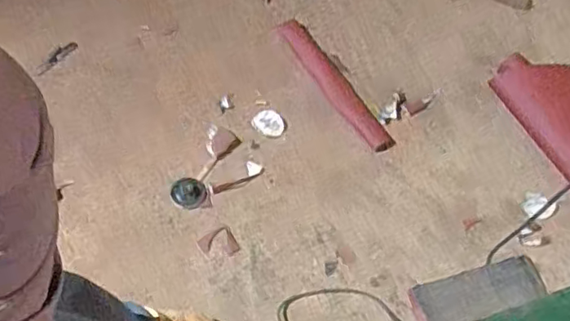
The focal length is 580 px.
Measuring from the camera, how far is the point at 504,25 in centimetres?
180.6

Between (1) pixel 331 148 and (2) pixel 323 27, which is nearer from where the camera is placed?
(1) pixel 331 148

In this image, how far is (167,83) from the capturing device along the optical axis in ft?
5.493

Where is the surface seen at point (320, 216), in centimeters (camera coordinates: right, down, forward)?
(8.7, 14.1, 145.4)

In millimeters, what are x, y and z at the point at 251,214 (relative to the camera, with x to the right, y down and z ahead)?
(-84, 135, 1443)

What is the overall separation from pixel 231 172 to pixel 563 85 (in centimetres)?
95.6

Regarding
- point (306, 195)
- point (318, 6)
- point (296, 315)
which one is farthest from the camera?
point (318, 6)

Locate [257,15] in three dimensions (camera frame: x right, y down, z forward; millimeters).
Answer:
(-88, -453, 1826)

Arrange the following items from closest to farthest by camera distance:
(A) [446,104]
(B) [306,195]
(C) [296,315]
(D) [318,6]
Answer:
(C) [296,315] → (B) [306,195] → (A) [446,104] → (D) [318,6]

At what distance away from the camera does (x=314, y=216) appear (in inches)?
57.24

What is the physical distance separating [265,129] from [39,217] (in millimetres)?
1258

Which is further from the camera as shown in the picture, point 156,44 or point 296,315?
point 156,44

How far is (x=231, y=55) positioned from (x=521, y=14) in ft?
2.981

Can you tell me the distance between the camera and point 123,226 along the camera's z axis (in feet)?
4.611

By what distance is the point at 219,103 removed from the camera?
1.643m

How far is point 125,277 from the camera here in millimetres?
1341

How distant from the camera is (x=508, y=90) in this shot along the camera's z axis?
5.547 feet

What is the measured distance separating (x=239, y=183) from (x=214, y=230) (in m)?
0.146

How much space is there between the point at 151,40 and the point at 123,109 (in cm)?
27.6

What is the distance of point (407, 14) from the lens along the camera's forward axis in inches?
72.76

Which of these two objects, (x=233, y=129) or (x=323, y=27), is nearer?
(x=233, y=129)

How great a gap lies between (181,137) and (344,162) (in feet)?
1.457

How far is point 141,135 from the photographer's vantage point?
1556 mm
